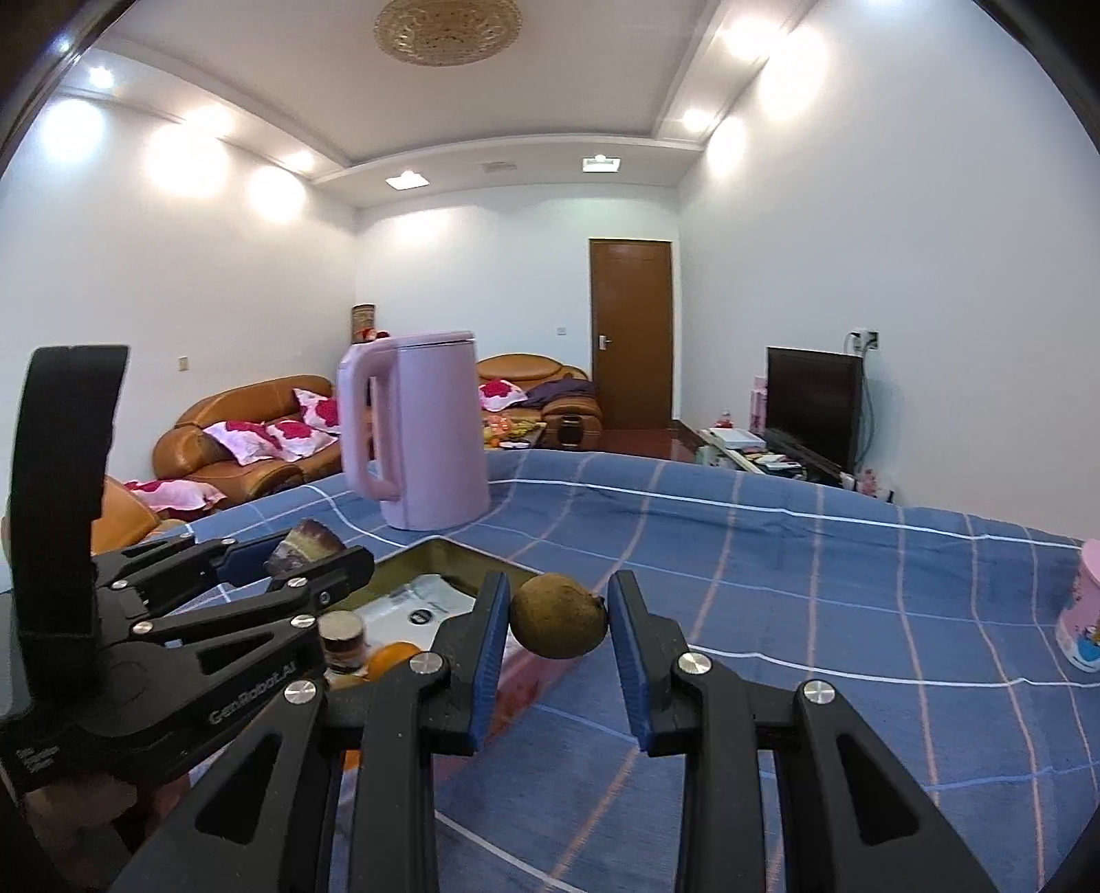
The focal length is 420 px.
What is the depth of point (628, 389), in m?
4.38
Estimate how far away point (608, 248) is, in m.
3.96
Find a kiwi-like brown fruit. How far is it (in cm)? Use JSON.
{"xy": [555, 618], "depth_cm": 10.8}
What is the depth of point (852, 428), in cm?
128.3
